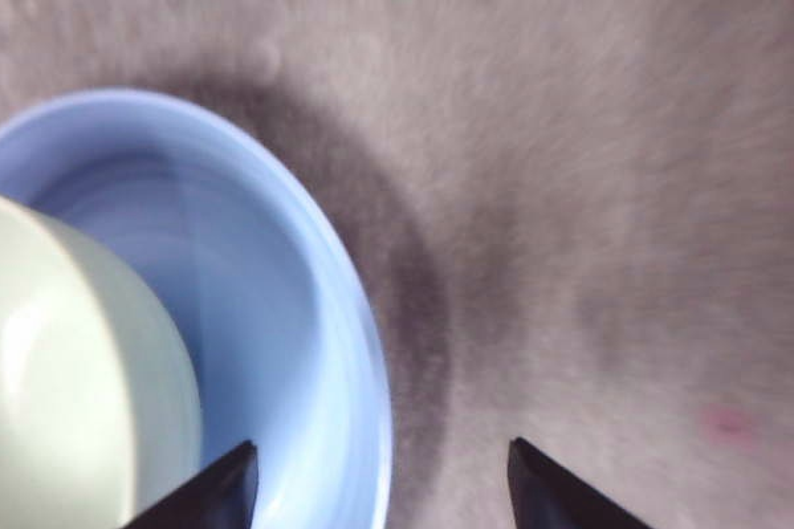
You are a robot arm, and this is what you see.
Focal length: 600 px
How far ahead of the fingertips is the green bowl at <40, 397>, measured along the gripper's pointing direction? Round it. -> 8 cm
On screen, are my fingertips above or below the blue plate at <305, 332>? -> below
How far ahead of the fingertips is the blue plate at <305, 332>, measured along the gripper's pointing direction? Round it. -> 7 cm
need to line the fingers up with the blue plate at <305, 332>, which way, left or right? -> left
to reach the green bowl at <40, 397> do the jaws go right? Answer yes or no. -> no
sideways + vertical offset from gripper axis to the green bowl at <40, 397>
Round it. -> 12 cm to the left, 3 cm down
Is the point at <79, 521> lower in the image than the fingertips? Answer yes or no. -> yes
